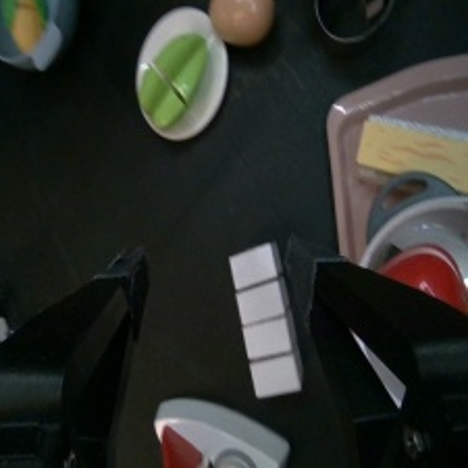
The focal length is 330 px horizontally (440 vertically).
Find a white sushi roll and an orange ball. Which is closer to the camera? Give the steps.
White sushi roll: pixel (269, 325), depth ≈ 27.2 cm
Orange ball: pixel (244, 9), depth ≈ 30.2 cm
Compare the depths: 27.2 < 30.2
Closer to the camera: white sushi roll
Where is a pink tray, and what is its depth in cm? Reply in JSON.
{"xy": [402, 105], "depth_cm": 27.5}
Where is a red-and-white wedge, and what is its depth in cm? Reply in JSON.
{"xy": [227, 454], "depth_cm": 28.7}
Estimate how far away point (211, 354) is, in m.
0.323
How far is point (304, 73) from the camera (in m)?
0.307
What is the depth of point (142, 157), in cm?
36.5
